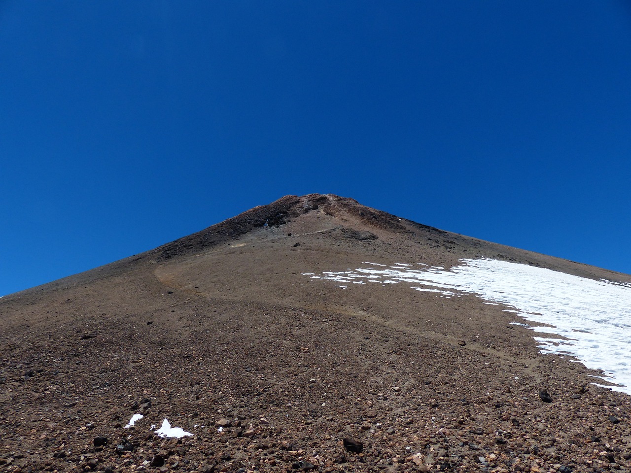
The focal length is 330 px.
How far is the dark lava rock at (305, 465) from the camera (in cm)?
503.5
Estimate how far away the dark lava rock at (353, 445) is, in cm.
537.1
